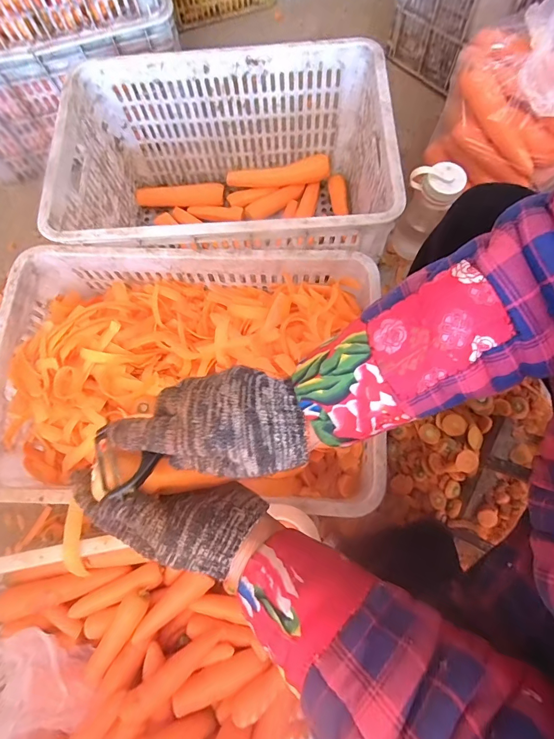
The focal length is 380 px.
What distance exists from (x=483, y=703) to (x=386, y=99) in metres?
0.694

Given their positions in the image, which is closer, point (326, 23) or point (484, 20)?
point (484, 20)

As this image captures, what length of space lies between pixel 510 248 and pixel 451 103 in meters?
0.645

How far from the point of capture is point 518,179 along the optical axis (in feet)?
2.198

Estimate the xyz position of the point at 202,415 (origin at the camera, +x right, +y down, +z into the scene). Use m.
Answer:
(-0.051, 0.031, 0.260)

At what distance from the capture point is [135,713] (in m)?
0.496

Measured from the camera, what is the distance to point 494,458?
66.4cm

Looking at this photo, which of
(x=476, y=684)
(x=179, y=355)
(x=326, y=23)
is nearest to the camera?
(x=476, y=684)

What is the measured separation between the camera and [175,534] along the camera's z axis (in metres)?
0.255

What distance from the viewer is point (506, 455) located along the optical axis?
71.4 centimetres

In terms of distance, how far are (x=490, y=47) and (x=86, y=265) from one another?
0.737 meters

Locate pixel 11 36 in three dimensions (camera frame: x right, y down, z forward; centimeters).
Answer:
(-45.6, -57.2, 64.9)

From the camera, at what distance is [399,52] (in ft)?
3.103

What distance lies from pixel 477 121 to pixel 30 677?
3.555 ft

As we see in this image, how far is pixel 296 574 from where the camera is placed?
25.5cm

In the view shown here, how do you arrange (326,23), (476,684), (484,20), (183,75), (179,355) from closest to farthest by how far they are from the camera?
1. (476,684)
2. (179,355)
3. (183,75)
4. (484,20)
5. (326,23)

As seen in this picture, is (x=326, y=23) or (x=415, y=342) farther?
(x=326, y=23)

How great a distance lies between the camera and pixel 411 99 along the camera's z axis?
99.1 cm

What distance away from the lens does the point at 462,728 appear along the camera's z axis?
0.658 feet

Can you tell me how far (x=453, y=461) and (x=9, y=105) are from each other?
1.093 meters

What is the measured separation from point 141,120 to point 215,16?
0.582 meters

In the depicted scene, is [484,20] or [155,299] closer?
[155,299]

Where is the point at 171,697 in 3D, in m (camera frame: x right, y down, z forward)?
(-0.146, 0.451, 0.520)
